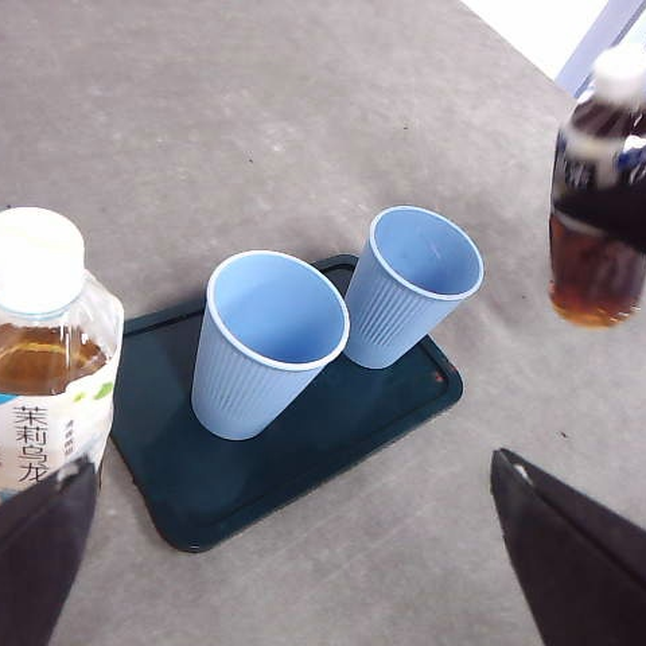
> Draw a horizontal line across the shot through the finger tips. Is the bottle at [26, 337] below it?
no
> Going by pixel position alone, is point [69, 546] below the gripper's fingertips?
yes
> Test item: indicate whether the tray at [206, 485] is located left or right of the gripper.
left
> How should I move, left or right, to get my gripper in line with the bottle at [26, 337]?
left
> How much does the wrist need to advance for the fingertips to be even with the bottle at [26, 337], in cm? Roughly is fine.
roughly 8 centimetres
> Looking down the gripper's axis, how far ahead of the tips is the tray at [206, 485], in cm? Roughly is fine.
roughly 22 centimetres
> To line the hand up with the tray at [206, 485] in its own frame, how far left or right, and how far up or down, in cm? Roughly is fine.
left by 6 centimetres, then down by 16 centimetres
